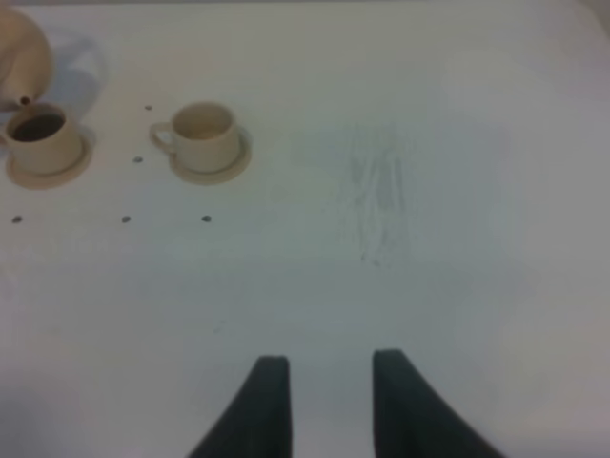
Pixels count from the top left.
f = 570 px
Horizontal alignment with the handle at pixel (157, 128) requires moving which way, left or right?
Pretty sure it's left.
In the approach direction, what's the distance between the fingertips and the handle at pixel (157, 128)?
411 mm from the fingertips.
